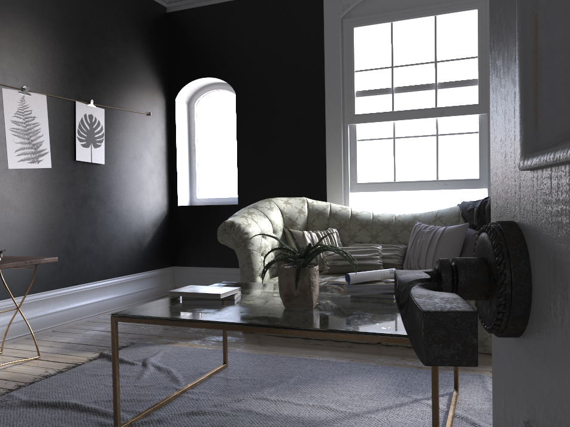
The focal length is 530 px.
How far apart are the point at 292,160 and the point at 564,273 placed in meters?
5.75

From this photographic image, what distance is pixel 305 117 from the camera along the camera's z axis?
5.92 metres

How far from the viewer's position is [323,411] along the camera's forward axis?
8.71 feet

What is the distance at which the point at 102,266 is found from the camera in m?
5.40

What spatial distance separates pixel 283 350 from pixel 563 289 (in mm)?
3694

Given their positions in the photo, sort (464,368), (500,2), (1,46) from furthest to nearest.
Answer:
(1,46) → (464,368) → (500,2)

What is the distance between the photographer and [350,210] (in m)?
5.16

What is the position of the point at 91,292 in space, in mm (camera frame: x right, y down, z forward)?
(-1913, 780, 5219)

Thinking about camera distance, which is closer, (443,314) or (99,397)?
(443,314)

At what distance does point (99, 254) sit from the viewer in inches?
211

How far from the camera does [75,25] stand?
511 centimetres

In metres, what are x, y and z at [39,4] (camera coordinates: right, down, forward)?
(-2.17, -1.85, 4.71)

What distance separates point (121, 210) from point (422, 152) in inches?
127

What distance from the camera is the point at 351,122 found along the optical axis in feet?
18.4

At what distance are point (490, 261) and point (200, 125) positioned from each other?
6.67m

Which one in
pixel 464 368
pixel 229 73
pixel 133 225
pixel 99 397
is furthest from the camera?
pixel 229 73

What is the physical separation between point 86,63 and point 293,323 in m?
4.15

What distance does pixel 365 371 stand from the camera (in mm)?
3292

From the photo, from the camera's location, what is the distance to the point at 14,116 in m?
4.43

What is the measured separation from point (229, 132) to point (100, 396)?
14.0 ft

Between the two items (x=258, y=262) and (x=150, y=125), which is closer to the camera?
(x=258, y=262)

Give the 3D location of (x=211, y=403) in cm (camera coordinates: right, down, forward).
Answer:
(-39, 101, 278)

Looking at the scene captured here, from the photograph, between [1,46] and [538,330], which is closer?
[538,330]
